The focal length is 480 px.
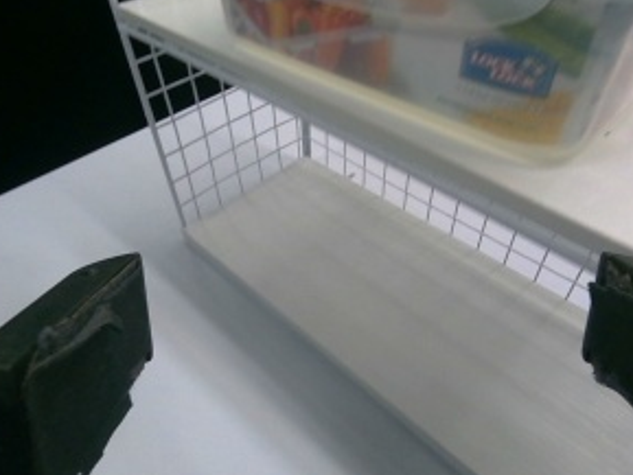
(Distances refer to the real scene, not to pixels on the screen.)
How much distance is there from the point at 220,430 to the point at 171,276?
5.74 inches

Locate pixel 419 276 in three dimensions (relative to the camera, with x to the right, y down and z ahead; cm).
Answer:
(8.1, 3.1, 37.2)

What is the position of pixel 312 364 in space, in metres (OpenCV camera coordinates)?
(-0.003, 0.091, 0.339)

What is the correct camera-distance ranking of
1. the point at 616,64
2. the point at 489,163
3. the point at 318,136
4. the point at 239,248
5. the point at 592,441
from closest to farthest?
the point at 616,64 → the point at 489,163 → the point at 592,441 → the point at 239,248 → the point at 318,136

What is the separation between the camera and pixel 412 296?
358 millimetres

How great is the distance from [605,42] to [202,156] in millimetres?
447

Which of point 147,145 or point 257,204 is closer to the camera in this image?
point 257,204

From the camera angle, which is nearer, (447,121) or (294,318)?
(447,121)

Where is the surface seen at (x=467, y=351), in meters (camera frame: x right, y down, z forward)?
(0.103, 0.078, 0.322)

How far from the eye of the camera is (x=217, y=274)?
1.324 feet

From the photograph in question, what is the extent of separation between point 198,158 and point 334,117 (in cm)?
35.5

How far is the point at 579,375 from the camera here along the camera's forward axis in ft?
0.997

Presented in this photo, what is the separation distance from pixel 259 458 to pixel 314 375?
0.065m

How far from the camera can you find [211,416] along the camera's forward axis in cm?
31.6

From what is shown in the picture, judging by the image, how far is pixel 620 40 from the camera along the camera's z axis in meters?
0.133

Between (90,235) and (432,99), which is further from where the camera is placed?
(90,235)

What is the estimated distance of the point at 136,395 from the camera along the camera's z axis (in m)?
0.329

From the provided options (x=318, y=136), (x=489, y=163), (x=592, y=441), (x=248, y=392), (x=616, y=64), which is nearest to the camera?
(x=616, y=64)

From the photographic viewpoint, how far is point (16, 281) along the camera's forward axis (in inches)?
16.17

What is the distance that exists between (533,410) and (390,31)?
24.2 cm

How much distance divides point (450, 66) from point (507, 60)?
20 mm

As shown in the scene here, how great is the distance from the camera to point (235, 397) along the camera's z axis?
32.5cm

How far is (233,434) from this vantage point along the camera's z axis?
30.6 cm
